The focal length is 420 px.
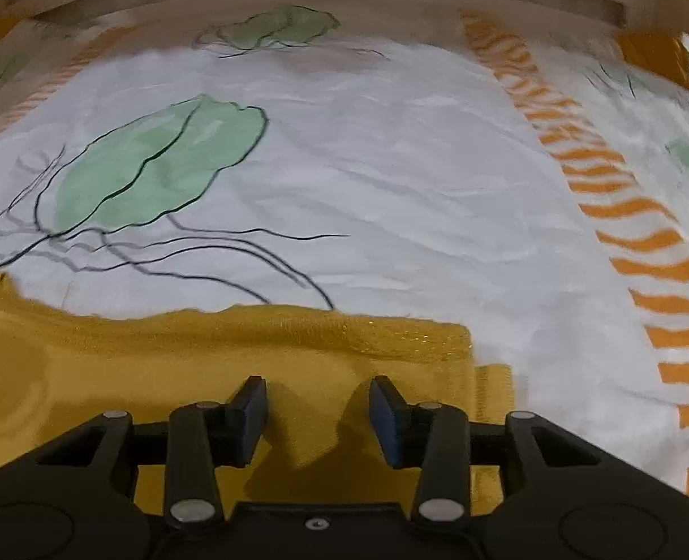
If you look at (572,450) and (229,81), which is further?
(229,81)

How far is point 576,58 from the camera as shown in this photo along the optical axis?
1.875 ft

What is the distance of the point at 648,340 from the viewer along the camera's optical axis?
7.15 inches

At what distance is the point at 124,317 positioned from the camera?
202 millimetres

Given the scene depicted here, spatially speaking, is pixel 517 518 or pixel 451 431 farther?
pixel 451 431

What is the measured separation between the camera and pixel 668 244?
0.237 meters

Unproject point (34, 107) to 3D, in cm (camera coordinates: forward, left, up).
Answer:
(53.6, 52.6, 30.3)

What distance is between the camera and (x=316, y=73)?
1.659 ft

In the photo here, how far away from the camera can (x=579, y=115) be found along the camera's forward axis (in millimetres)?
422

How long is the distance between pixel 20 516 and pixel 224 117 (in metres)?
0.423

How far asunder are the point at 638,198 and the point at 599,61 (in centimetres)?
49.6

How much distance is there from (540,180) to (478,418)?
0.738 ft

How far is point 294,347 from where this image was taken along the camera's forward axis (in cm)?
17.4

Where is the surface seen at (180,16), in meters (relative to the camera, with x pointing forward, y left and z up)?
(0.834, 0.391, 0.654)

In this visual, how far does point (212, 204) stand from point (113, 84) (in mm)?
472

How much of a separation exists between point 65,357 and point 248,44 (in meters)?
0.655

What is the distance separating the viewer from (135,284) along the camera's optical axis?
0.727 feet

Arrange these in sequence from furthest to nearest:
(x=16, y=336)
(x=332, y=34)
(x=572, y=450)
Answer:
(x=332, y=34)
(x=16, y=336)
(x=572, y=450)

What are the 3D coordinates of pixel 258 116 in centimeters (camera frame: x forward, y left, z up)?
(39.4, 8.4, 16.4)

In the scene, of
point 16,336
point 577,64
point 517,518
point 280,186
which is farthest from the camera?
point 577,64

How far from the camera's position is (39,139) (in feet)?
1.428

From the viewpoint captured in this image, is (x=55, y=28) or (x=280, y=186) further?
(x=55, y=28)

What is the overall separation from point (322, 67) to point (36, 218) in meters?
0.405
